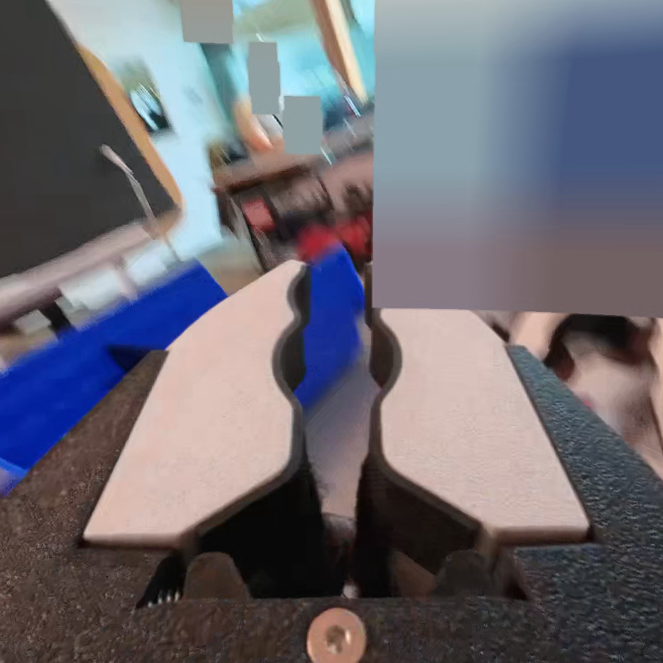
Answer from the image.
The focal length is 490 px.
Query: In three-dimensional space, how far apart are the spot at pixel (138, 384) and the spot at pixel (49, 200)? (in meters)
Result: approximately 0.461 m
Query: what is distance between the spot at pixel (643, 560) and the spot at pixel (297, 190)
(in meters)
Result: approximately 0.625 m
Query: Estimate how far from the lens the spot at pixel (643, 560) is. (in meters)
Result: approximately 0.062 m
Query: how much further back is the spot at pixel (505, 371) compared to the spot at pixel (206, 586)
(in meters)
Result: approximately 0.029 m
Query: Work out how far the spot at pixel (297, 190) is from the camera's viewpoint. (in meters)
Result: approximately 0.641 m
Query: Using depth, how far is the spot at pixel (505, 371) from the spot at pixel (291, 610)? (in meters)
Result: approximately 0.055 m
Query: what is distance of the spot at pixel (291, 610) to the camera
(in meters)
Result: approximately 0.055 m
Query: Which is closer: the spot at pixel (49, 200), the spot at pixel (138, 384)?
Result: the spot at pixel (138, 384)
